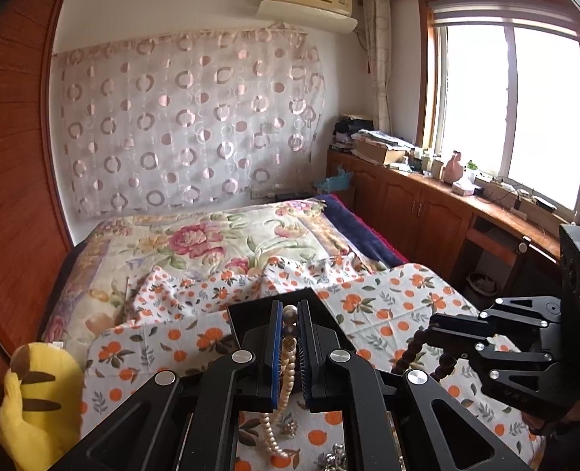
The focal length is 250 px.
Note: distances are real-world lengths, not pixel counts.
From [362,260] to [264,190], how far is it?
4.710ft

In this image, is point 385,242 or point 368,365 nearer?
point 368,365

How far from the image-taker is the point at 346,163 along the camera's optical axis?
82.32 inches

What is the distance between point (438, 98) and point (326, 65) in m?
1.04

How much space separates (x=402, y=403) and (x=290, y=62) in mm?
2293

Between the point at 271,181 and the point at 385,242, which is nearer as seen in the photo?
the point at 385,242

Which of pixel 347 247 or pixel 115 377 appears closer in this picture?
pixel 115 377

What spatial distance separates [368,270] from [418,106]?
5.232 ft

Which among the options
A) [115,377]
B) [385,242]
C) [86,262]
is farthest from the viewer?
[385,242]

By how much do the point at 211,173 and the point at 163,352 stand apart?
6.175 ft

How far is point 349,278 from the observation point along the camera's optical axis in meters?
0.91

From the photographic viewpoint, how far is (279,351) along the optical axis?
0.09 m

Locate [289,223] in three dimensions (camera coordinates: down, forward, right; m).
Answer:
(-0.064, 1.296, -0.002)

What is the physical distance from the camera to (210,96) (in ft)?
5.51

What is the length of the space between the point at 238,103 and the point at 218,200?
0.85m

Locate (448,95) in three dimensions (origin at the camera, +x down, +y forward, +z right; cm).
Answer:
(-115.0, 147.9, 127.8)

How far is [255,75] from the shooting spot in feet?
5.65

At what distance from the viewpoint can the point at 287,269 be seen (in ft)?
2.50

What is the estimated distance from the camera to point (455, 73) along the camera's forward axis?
1334 mm

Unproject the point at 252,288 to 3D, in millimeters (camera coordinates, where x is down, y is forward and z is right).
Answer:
(179, 828, -127)

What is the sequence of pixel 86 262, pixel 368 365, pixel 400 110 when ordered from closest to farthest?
pixel 368 365, pixel 86 262, pixel 400 110

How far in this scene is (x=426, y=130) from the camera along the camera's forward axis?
169.3cm

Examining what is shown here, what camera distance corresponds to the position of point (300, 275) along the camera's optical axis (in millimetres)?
761
